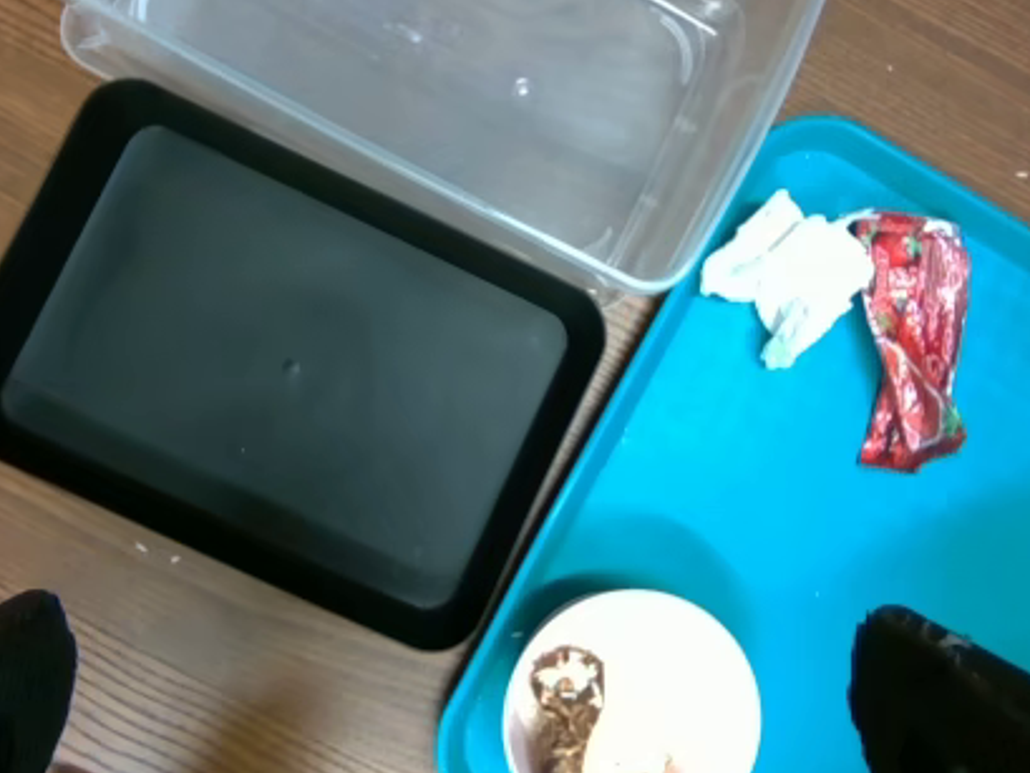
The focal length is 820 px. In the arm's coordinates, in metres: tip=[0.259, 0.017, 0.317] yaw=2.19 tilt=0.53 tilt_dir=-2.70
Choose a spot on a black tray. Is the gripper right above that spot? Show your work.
Black tray: at (265, 361)
Going straight down, the gripper lands at: (394, 459)
Offset right in the image ≈ -0.066 m
Offset up in the image ≈ 0.049 m
Image right, in the arm's axes = (cos(yaw), sin(yaw)) = (cos(2.19), sin(2.19)) = (-0.580, 0.814)
Image up, in the arm's axes = (-sin(yaw), cos(yaw)) = (-0.814, -0.580)
Move = offset right * image right + offset up * image up = -0.066 * (-0.580, 0.814) + 0.049 * (-0.814, -0.580) = (-0.002, -0.082) m
Target = tip + move = (0.259, 0.017) + (-0.002, -0.082) = (0.257, -0.065) m
Length of the move = sqrt((-0.002)^2 + (-0.082)^2) = 0.082 m
Lined up (within 0.02 m)? 0.082 >= 0.02, so no
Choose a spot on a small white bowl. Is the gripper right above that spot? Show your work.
Small white bowl: at (678, 676)
Going straight down, the gripper lands at: (394, 459)
Offset right in the image ≈ 0.140 m
Offset up in the image ≈ -0.102 m
Image right, in the arm's axes = (cos(yaw), sin(yaw)) = (cos(2.19), sin(2.19)) = (-0.580, 0.814)
Image up, in the arm's axes = (-sin(yaw), cos(yaw)) = (-0.814, -0.580)
Move = offset right * image right + offset up * image up = 0.140 * (-0.580, 0.814) + (-0.102) * (-0.814, -0.580) = (0.002, 0.173) m
Target = tip + move = (0.259, 0.017) + (0.002, 0.173) = (0.261, 0.190) m
Length of the move = sqrt(0.002^2 + 0.173^2) = 0.173 m
Lined up (within 0.02 m)? 0.173 >= 0.02, so no
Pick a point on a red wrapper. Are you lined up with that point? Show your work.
Red wrapper: at (912, 245)
Going straight down, the gripper lands at: (394, 459)
Offset right in the image ≈ 0.263 m
Offset up in the image ≈ 0.114 m
Image right, in the arm's axes = (cos(yaw), sin(yaw)) = (cos(2.19), sin(2.19)) = (-0.580, 0.814)
Image up, in the arm's axes = (-sin(yaw), cos(yaw)) = (-0.814, -0.580)
Move = offset right * image right + offset up * image up = 0.263 * (-0.580, 0.814) + 0.114 * (-0.814, -0.580) = (-0.245, 0.148) m
Target = tip + move = (0.259, 0.017) + (-0.245, 0.148) = (0.014, 0.165) m
Length of the move = sqrt((-0.245)^2 + 0.148^2) = 0.286 m
Lined up (within 0.02 m)? 0.286 >= 0.02, so no
